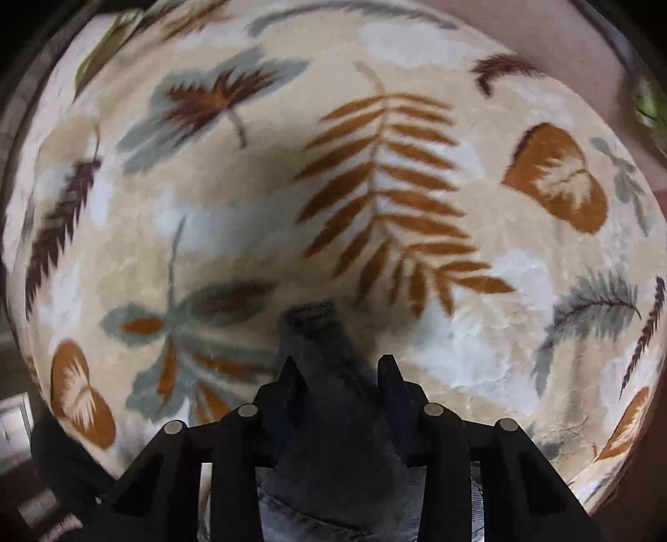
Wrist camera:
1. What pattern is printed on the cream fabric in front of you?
Autumn leaves in brown, orange and grey-green
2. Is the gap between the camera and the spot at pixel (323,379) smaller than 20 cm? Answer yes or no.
Yes
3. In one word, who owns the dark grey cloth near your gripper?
Unknown
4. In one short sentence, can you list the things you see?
I see a cream fabric with a printed design, a piece of dark grey denim-like cloth, and my black gripper fingers.
